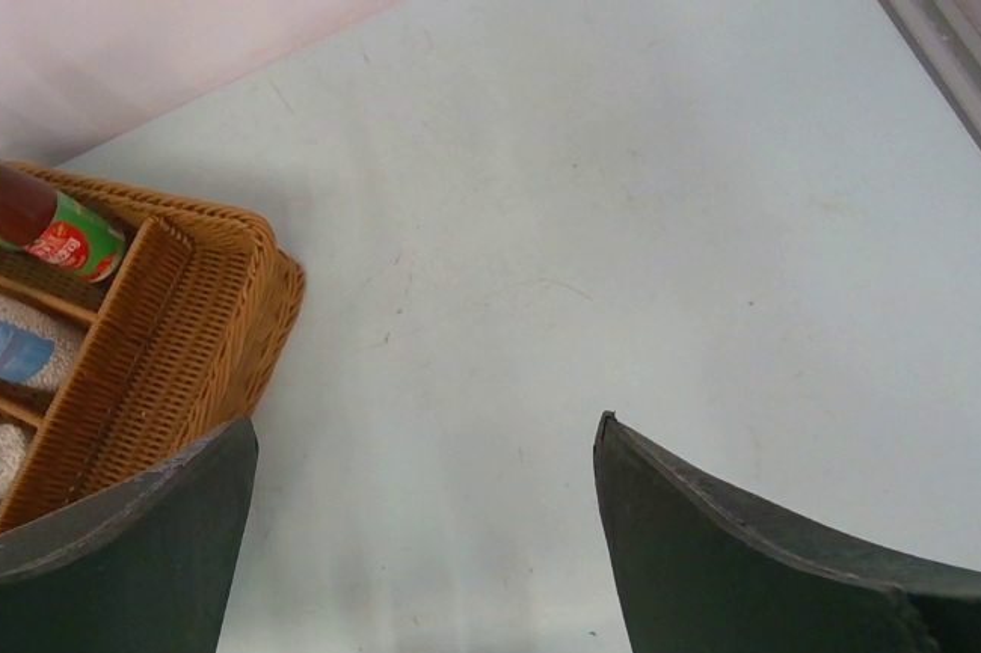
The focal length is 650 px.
Q1. Distance from the jaw tips to the brown basket at (190, 320) along the approach axis?
A1. ~26.7 cm

Q2. Would the gripper still be short of the sauce bottle at (8, 199) after advancing 70 cm in the direction it points?
A2. no

Q3. Must the jaws be moved left so they line up with the sauce bottle at (8, 199)?
A3. yes

